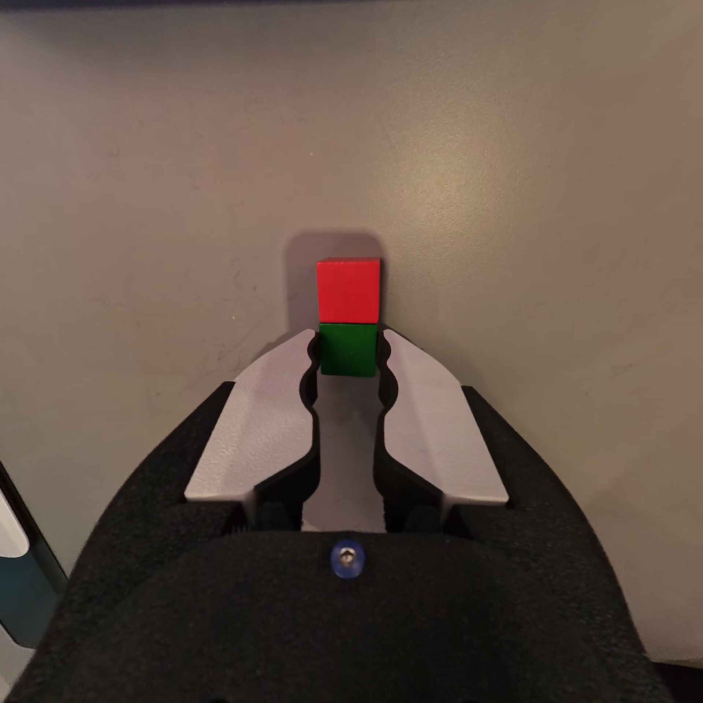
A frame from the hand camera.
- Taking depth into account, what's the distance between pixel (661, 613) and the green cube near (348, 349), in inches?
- 11.5 inches.
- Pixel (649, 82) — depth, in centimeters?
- 10.7 centimeters.
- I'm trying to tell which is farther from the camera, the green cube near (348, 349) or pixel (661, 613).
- Pixel (661, 613).
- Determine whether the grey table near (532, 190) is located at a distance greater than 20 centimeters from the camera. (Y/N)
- N.
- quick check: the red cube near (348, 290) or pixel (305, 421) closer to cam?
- Pixel (305, 421).
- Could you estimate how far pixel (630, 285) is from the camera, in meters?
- 0.132 meters.
